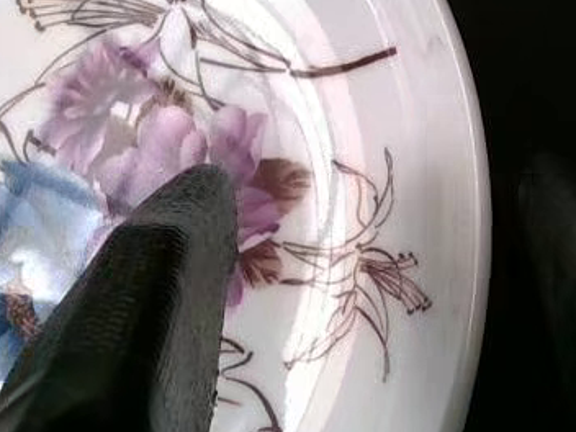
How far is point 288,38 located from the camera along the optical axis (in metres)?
0.14

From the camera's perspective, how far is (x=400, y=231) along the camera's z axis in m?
0.12

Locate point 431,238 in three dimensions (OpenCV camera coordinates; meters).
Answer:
(0.023, 0.003, 0.107)

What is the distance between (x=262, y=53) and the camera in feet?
0.46

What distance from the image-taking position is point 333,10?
0.13 metres

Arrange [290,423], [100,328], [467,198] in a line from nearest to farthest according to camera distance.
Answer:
1. [100,328]
2. [467,198]
3. [290,423]

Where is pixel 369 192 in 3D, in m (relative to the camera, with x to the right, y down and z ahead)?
(0.015, -0.005, 0.125)

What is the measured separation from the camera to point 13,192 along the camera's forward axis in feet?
0.50

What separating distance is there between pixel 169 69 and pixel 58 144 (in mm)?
31

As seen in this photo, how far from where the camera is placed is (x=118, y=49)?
0.504 feet

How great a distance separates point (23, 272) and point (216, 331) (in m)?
0.07

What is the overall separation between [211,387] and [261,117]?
65 mm

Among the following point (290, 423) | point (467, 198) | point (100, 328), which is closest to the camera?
point (100, 328)

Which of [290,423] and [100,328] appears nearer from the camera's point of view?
[100,328]

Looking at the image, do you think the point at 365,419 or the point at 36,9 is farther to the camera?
the point at 36,9

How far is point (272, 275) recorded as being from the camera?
13.3 cm

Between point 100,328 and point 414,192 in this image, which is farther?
point 414,192

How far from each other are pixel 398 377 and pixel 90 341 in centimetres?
5.8

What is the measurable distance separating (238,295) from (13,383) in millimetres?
67

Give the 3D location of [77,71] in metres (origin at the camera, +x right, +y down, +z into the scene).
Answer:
(-0.049, -0.034, 0.156)

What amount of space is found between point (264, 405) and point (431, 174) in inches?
2.16

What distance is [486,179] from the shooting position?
9.1 cm

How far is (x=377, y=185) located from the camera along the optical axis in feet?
0.41
